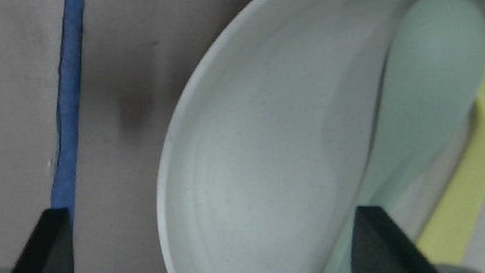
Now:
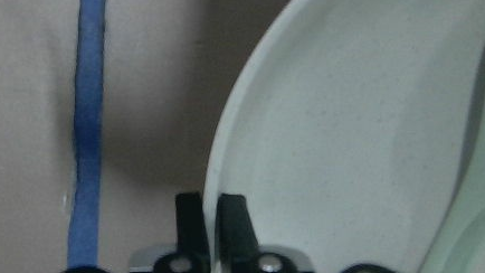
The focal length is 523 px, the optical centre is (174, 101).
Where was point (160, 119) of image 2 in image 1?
[123, 101]
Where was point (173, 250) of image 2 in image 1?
on the gripper
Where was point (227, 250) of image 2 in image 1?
on the gripper
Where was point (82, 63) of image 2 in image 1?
[64, 56]
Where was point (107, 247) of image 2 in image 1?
[81, 202]
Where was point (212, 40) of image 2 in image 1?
[164, 42]
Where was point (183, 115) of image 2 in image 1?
[141, 99]
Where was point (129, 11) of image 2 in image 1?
[100, 18]
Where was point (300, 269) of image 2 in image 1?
on the gripper
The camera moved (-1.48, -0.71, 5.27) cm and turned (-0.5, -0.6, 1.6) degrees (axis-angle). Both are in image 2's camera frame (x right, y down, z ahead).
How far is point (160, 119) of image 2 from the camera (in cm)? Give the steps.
Match in image 1: (123, 101)
Lens distortion: small
With the camera's turn undone = (123, 101) rotated by (0.5, 0.6, -1.6) degrees = (128, 98)
Shift in x = 128 - 160 = -32 px
Pixels from centre = 128 - 174 = -46 px
Depth = (focal length · move right - pixels from centre · move ahead) / shift = (523 · (-1.48) - (-46) · 5.27) / (-32) = (-774.04 - (-242.42)) / (-32) = -531.62 / (-32) = 16.6 cm
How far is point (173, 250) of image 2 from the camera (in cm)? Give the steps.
Match in image 1: it moves with the camera, so can't triangulate
Depth by eye ≈ 12.1 cm
